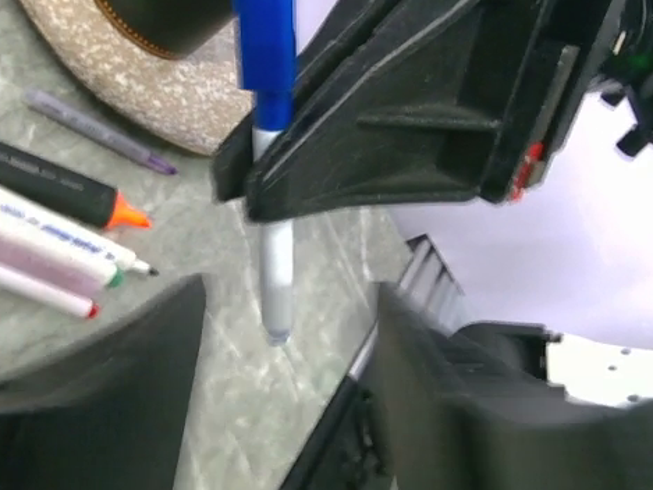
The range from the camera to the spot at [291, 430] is 0.376 metres.
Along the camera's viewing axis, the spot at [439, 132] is 0.162 metres out.
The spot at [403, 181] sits 0.157 metres from the camera.
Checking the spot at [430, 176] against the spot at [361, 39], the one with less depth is the spot at [361, 39].
